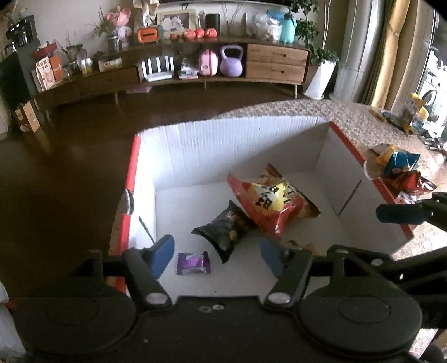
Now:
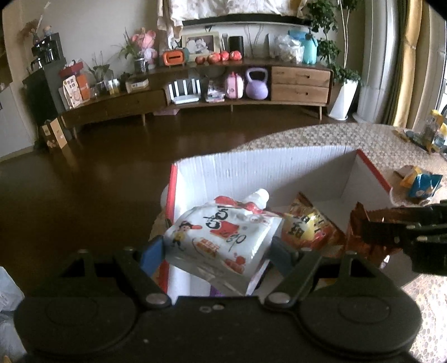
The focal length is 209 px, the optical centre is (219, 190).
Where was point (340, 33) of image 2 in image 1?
[321, 15]
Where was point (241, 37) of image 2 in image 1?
[218, 15]
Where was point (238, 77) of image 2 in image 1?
[212, 54]
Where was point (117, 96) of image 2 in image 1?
[90, 75]
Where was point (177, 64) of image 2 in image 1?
[151, 41]
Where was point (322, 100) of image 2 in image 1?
[298, 79]
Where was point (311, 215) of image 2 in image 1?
[279, 186]
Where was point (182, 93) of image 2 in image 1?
[155, 71]
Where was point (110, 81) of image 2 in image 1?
[83, 60]
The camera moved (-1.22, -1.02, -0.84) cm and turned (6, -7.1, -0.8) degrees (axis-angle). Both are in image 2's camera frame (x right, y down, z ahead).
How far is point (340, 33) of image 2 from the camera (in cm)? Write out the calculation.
In image 1: (321, 15)
Lens distortion: too large to triangulate
Depth by eye: about 115.4 cm
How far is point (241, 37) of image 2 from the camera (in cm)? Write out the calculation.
In image 1: (218, 15)
Lens distortion: too large to triangulate
Depth by eye: about 139.1 cm
